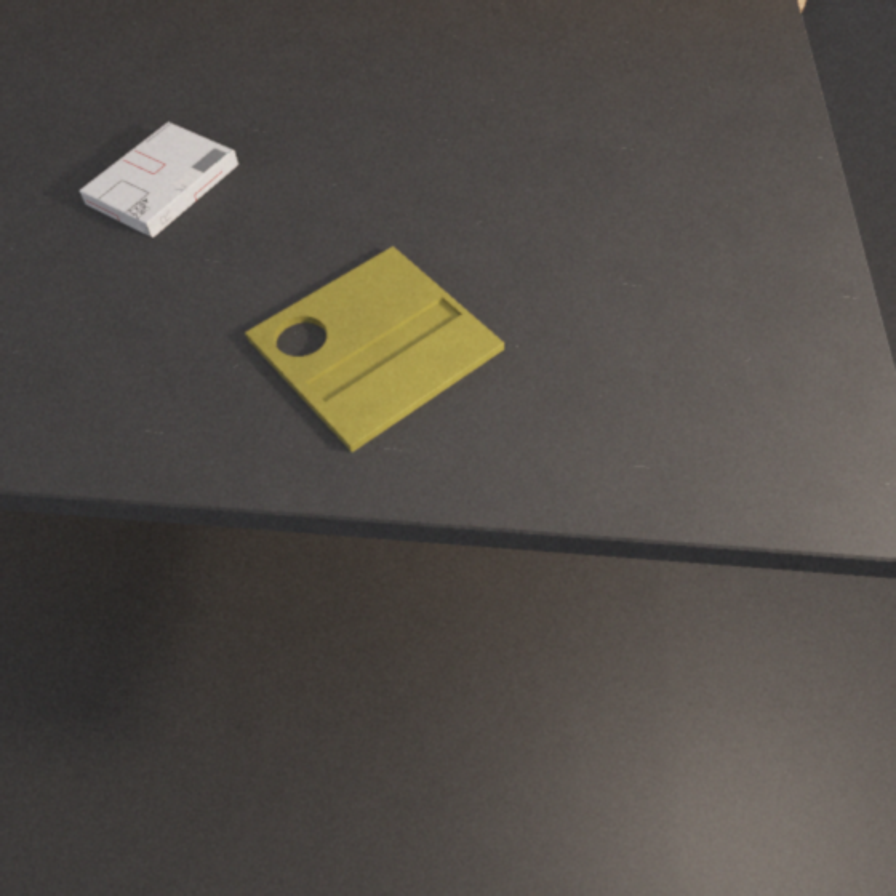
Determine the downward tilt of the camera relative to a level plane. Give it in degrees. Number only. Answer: 57
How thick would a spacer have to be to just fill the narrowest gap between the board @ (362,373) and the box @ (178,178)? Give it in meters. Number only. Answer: 0.157
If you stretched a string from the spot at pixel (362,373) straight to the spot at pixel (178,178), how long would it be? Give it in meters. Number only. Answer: 0.285
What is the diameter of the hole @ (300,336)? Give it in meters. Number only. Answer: 0.043
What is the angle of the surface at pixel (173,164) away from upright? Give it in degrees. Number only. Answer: 90
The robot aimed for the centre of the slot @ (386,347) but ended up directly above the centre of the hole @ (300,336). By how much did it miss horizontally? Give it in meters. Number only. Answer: 0.071
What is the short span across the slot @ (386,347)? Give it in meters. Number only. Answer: 0.026
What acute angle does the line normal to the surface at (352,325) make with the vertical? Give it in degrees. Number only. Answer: 0
